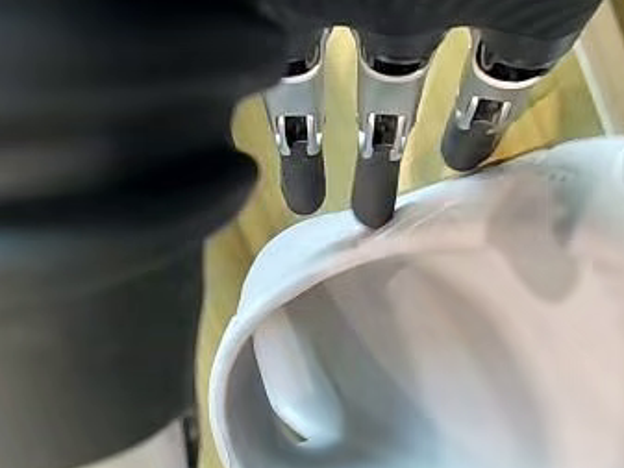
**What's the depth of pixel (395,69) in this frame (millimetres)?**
111 mm.

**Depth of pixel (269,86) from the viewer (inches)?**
2.4 in.

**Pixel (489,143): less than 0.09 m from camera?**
No.

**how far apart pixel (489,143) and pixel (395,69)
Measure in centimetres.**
4.3 cm.

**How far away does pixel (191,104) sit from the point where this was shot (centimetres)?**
5.0 cm.

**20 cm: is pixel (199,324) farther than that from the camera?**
No.

